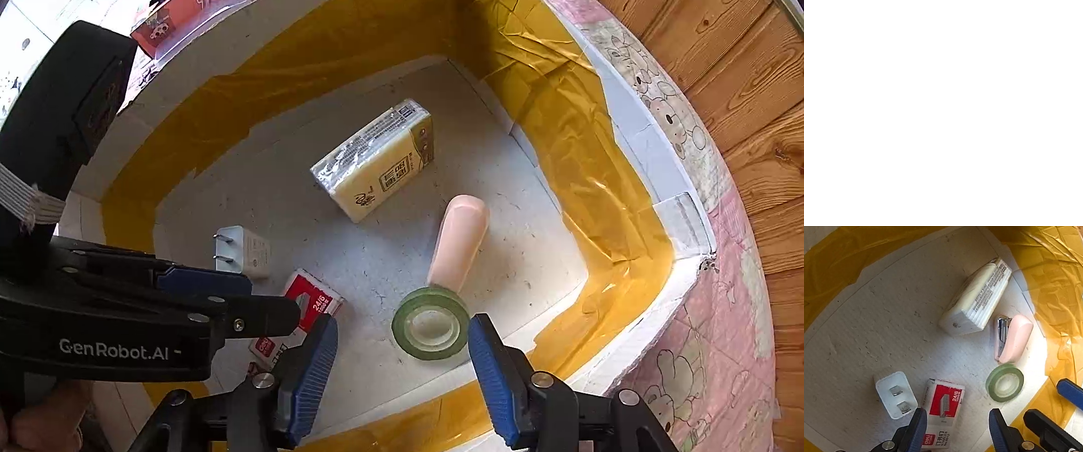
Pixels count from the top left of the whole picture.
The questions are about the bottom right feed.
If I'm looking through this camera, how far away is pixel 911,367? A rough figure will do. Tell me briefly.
Pixel 911,367 has a depth from the camera of 16cm.
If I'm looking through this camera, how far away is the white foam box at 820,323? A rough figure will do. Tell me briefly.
The white foam box at 820,323 has a depth from the camera of 12cm.
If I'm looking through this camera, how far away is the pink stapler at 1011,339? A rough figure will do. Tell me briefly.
The pink stapler at 1011,339 has a depth from the camera of 18cm.
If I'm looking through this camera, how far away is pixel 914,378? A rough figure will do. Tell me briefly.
Pixel 914,378 has a depth from the camera of 16cm.
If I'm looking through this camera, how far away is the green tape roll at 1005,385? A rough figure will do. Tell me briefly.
The green tape roll at 1005,385 has a depth from the camera of 20cm.
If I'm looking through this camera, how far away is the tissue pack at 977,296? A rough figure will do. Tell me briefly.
The tissue pack at 977,296 has a depth from the camera of 13cm.
